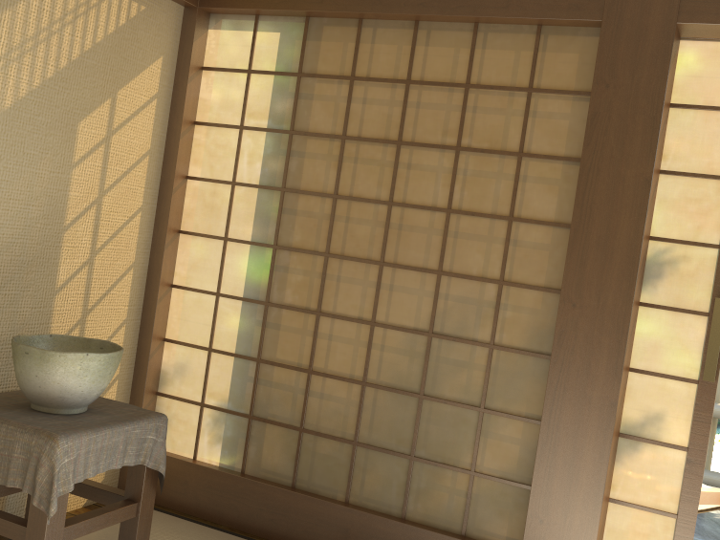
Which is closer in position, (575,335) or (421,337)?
(575,335)

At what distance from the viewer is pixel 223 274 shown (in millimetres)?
3802

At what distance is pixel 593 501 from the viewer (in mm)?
3006

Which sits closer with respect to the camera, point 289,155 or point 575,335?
point 575,335

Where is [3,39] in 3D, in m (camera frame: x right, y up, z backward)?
(-1.24, 0.80, -2.98)

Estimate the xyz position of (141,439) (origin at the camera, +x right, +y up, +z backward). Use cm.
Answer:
(-74, -58, -292)

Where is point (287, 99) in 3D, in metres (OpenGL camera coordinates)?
(-0.31, 0.74, -3.68)

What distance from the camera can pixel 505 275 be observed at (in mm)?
3259

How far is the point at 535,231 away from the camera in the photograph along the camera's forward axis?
3.21 meters

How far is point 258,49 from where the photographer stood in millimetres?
3754

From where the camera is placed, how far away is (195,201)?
387cm

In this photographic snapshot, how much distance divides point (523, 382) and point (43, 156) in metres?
2.00

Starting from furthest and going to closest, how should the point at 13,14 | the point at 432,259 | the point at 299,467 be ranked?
the point at 299,467 > the point at 432,259 > the point at 13,14

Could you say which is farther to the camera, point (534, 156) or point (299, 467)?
point (299, 467)

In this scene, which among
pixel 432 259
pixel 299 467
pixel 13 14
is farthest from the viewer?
pixel 299 467

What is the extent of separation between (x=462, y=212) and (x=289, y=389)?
3.50ft

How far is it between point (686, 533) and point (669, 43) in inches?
69.4

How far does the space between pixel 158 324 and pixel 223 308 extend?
319mm

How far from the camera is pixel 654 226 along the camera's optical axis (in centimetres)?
313

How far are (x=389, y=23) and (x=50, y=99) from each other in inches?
53.7

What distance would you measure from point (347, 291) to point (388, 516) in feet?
3.03

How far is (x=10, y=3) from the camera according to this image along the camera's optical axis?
9.80 ft

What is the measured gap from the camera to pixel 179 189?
3.86 m
